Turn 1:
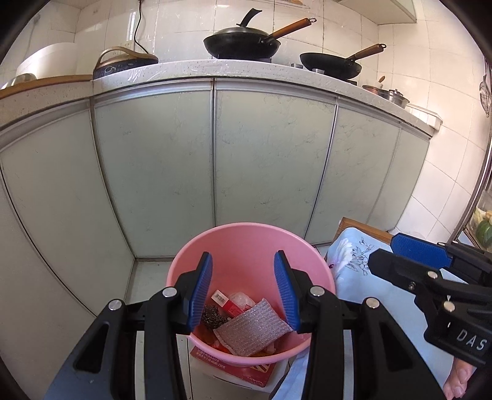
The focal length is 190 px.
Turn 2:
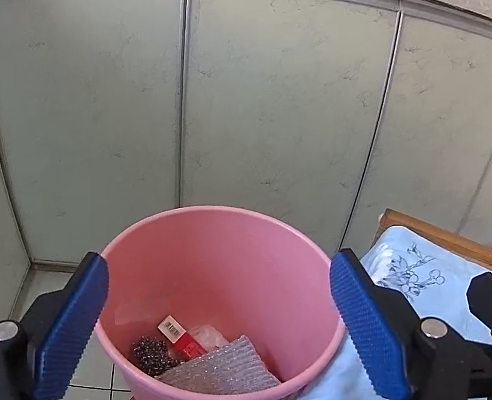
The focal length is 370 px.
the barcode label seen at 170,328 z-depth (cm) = 44
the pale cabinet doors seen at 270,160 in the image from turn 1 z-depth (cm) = 60
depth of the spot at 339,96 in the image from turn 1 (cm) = 49
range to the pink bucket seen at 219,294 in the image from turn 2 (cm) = 46
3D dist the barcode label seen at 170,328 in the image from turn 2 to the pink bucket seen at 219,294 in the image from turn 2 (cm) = 7
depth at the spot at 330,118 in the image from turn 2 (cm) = 70
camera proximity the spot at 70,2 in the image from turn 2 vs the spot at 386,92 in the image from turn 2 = spot at 70,2 in the image from turn 2
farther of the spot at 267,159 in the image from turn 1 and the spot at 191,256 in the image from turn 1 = spot at 267,159 in the image from turn 1
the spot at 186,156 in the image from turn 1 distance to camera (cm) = 54
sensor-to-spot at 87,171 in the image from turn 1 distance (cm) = 41
